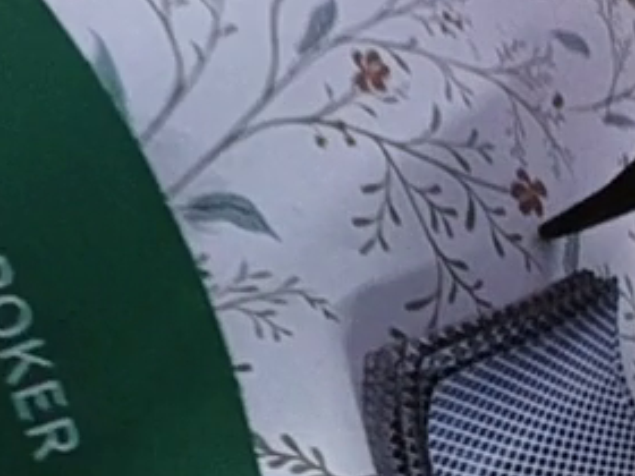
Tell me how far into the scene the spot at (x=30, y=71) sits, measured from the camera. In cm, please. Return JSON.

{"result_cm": 17.6}

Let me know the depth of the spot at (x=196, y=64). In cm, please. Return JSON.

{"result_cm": 20.4}

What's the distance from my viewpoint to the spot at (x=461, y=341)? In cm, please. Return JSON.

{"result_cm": 19.6}

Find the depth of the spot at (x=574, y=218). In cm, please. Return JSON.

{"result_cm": 24.6}

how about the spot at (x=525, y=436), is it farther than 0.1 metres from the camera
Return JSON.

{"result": true}

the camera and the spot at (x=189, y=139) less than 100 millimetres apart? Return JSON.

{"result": false}

